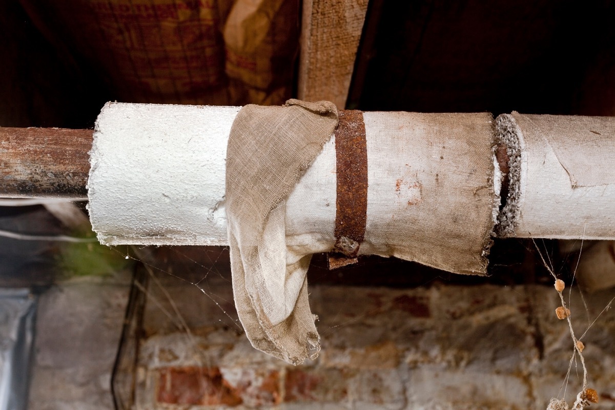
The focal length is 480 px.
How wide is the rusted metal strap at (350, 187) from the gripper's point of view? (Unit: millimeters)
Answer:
I'd estimate 23mm.
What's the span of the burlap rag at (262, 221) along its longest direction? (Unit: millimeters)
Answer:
192mm, roughly.
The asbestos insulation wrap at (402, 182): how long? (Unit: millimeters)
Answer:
324mm or so.
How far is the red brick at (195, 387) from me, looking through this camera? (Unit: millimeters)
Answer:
The depth is 716mm.
